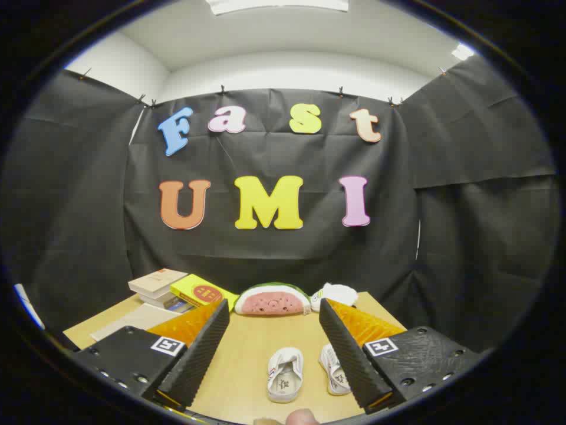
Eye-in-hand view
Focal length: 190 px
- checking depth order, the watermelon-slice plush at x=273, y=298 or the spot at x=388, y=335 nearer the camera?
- The spot at x=388, y=335.
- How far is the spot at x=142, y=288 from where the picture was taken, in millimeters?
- 537 mm.
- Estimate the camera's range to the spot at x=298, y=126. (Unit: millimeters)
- 986 mm.
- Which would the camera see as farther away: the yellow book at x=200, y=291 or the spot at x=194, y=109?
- The spot at x=194, y=109.
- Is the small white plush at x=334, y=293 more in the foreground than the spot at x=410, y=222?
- Yes.
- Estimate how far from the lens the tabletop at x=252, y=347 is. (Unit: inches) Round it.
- 17 in.
